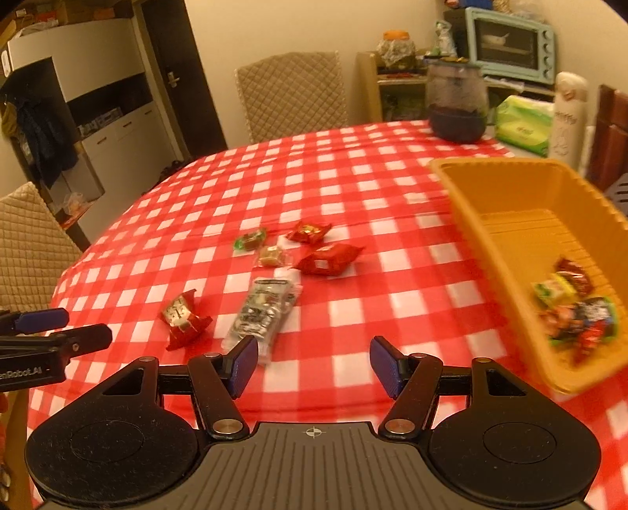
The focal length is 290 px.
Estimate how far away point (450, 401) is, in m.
0.158
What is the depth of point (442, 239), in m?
0.294
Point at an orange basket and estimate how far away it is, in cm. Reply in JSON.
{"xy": [510, 184], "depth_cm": 28.9}
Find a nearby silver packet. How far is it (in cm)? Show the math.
Position in the image: (263, 312)
Edge pixels: (242, 306), (282, 327)
Size in the image = √((282 - 242)² + (327 - 306)²) = 45 px
True size ≈ 4.0 cm
Depth = focal length × true size / size in the image = 290 × 4.0 / 45 = 25.8 cm
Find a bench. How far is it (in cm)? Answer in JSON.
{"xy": [353, 177], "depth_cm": 42.8}
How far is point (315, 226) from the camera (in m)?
0.323
